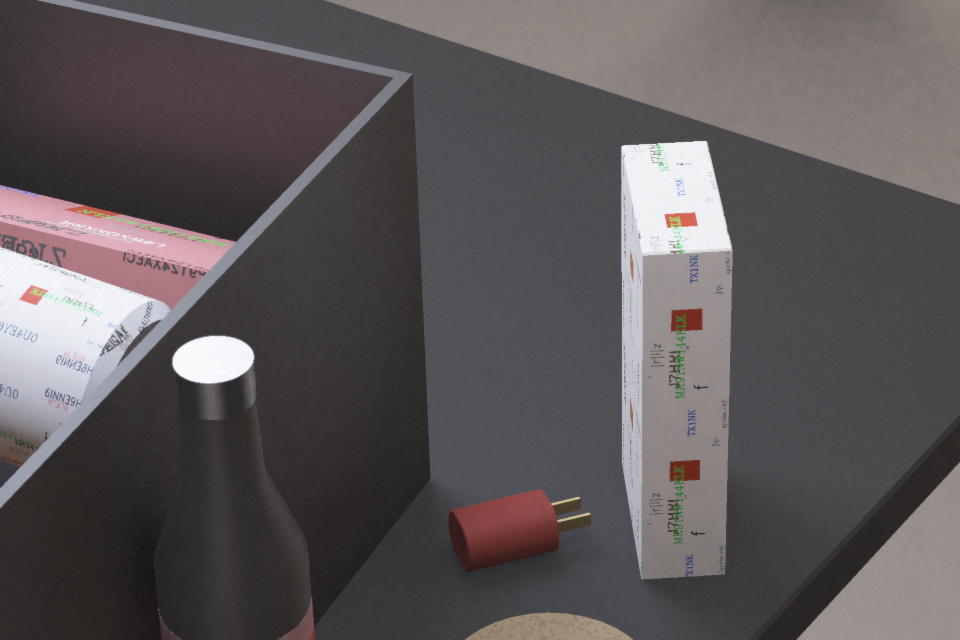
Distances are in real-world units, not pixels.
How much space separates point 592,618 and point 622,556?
1.80 inches

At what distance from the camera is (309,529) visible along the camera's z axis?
1.372 metres

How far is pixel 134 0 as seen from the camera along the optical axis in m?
1.883

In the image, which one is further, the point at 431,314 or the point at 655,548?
the point at 431,314

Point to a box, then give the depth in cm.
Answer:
(675, 358), 135.4 cm

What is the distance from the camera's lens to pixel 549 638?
138.5 centimetres

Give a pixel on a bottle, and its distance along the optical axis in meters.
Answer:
(227, 513), 1.191 meters

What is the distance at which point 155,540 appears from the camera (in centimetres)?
123.8

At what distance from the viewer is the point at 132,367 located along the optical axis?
1188 mm

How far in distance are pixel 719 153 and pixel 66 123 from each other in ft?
1.363

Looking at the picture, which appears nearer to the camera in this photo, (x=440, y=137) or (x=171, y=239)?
(x=171, y=239)

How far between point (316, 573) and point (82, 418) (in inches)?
9.90

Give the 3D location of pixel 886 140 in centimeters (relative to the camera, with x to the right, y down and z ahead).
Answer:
(45.1, -19.9, 350.1)

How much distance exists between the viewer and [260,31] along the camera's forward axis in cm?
184.8

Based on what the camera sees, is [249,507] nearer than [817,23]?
Yes

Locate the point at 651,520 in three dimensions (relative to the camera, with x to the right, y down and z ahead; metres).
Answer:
(0.076, 0.089, 1.403)

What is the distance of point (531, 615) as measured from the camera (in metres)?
1.398

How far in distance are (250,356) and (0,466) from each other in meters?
0.361

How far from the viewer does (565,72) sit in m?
3.643
